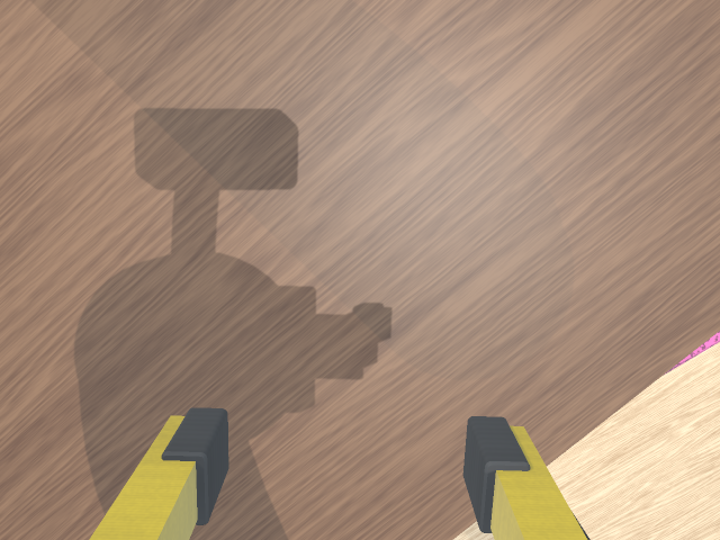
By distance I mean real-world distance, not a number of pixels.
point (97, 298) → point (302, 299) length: 78 mm
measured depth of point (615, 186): 224 mm
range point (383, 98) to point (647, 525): 994 mm
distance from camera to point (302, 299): 228 mm
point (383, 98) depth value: 216 mm
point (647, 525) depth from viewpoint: 960 mm
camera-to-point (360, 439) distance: 239 mm
